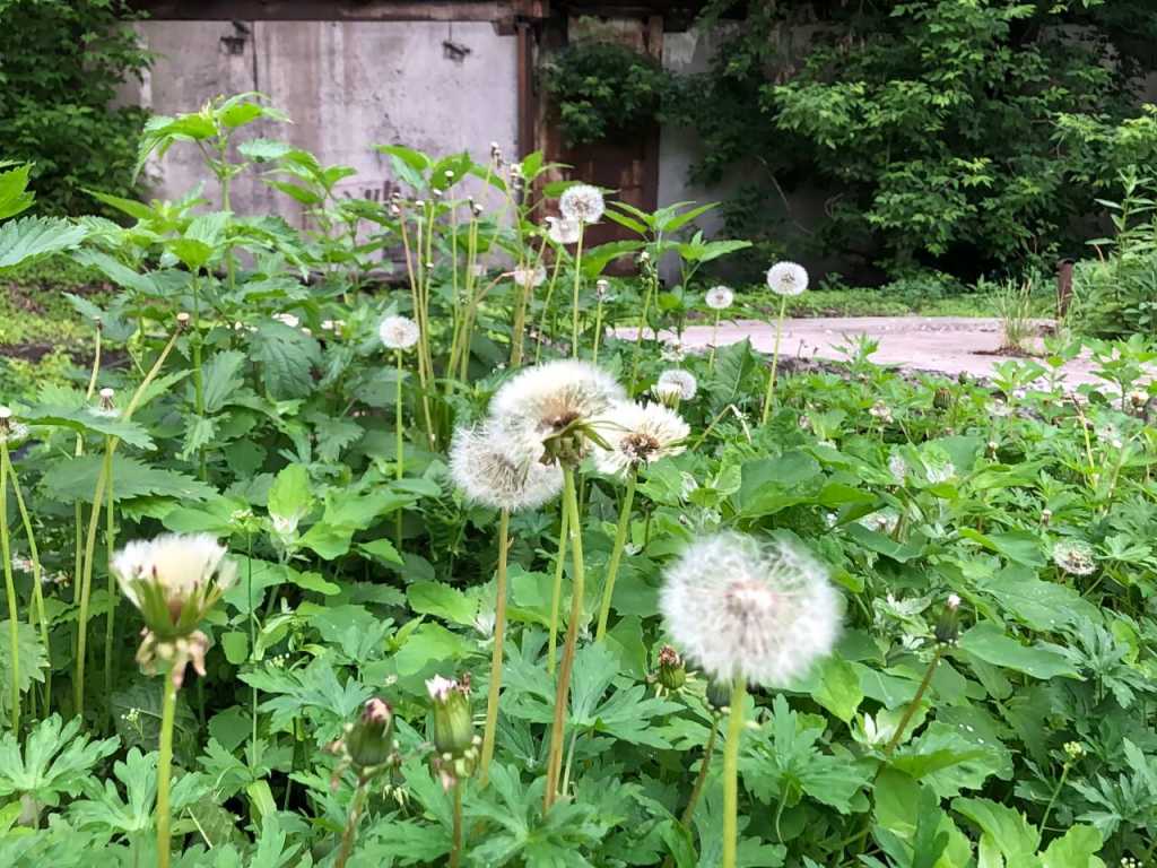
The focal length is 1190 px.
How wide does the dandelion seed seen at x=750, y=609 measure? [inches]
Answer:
1.6 inches
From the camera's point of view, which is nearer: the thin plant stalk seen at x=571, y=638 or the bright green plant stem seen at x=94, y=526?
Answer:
the thin plant stalk
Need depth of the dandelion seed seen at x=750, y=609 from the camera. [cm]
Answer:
32.7 centimetres
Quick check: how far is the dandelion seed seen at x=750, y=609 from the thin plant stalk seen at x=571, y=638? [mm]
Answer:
71 millimetres
